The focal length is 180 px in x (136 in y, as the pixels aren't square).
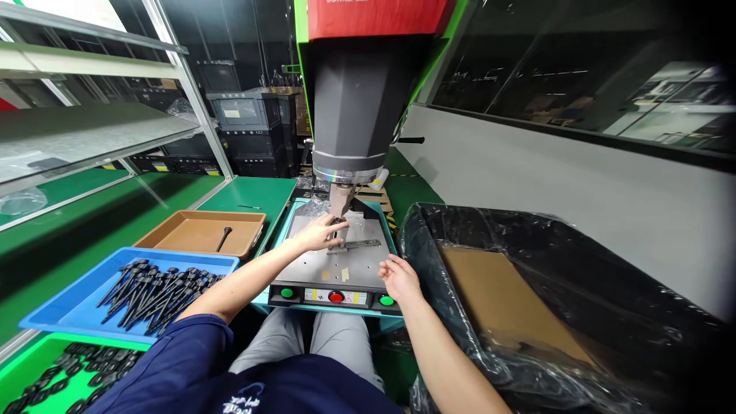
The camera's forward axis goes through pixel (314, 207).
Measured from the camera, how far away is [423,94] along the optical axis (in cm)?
300.7

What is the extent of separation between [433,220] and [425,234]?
8.00 inches

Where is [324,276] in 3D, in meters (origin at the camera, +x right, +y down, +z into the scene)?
(0.031, 0.275, 0.543)

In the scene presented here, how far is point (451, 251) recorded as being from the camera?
836 millimetres

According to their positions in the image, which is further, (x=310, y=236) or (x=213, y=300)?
(x=310, y=236)

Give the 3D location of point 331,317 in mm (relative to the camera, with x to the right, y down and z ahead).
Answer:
(56, 454, 559)

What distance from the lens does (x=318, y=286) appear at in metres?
0.529

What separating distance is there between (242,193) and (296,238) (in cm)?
77.7

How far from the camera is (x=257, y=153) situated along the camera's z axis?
4.849ft

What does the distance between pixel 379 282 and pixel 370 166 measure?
44.7 centimetres

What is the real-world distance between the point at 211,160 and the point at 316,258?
1.525 metres

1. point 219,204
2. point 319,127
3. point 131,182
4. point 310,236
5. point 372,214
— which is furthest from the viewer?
point 131,182

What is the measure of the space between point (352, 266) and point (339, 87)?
0.577 m

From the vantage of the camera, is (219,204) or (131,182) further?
(131,182)

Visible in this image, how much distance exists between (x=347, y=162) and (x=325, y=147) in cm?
4.9

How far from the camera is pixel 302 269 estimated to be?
562mm

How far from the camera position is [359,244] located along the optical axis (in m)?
0.632

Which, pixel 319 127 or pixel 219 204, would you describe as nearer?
pixel 319 127

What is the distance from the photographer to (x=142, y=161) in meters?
1.582

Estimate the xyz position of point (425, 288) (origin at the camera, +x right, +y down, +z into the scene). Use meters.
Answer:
(0.325, 0.313, 0.522)

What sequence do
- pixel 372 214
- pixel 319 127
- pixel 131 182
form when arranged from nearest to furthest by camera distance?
pixel 319 127, pixel 372 214, pixel 131 182

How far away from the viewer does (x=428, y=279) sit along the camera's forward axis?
518 mm

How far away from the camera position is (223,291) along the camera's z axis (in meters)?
0.311
